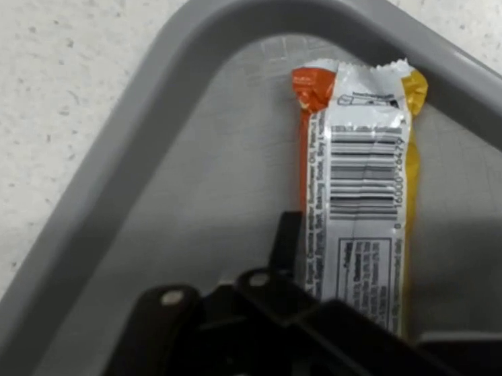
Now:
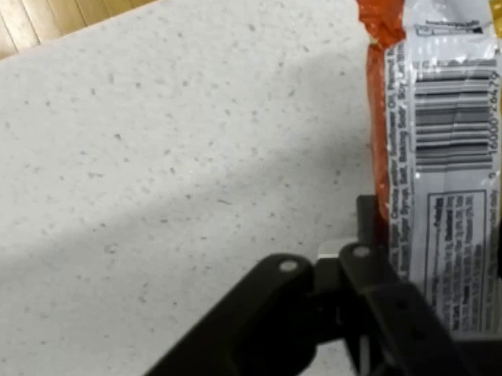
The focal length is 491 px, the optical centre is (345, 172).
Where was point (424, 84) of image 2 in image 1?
moved
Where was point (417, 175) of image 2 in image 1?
moved
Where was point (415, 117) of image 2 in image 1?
moved
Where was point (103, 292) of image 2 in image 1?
out of view
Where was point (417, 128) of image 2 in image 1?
moved
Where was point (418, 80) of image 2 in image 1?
moved
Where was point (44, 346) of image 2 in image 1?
out of view
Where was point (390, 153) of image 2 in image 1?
moved
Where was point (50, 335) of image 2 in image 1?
out of view
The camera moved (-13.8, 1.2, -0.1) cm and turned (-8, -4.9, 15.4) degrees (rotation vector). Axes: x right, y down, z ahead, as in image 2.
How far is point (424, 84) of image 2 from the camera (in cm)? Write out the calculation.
Same point in image 1: it moved, so can't triangulate
Estimated depth ≈ 13.7 cm
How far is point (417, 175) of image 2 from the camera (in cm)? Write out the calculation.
Same point in image 1: it moved, so can't triangulate
Estimated depth ≈ 14.2 cm
